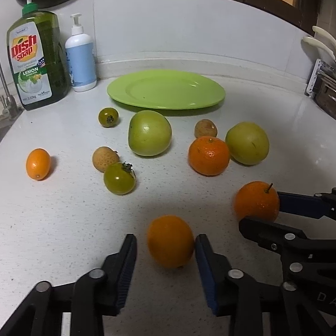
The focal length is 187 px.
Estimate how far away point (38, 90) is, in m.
0.273
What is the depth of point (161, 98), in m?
0.298
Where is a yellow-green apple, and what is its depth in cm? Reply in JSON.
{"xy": [247, 142], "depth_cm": 17.5}
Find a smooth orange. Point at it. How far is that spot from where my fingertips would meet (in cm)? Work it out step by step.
Where the fingertips would meet: pixel (165, 240), depth ≈ 13.1 cm
Smooth orange: pixel (170, 241), depth ≈ 11.2 cm
Ahead = object depth - fingertip depth = 11.2 - 13.1 = -1.9 cm
Right of the fingertips ≈ 0.3 cm
Down from the fingertips ≈ -0.4 cm
Straight-line distance = sqrt(ahead^2 + right^2 + down^2) = sqrt((-1.9)^2 + 0.3^2 + (-0.4)^2) = 2.0 cm
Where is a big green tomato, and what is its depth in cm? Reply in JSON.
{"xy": [150, 132], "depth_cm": 17.4}
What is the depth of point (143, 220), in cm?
15.6
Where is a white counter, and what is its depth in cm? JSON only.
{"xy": [31, 228], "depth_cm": 14.2}
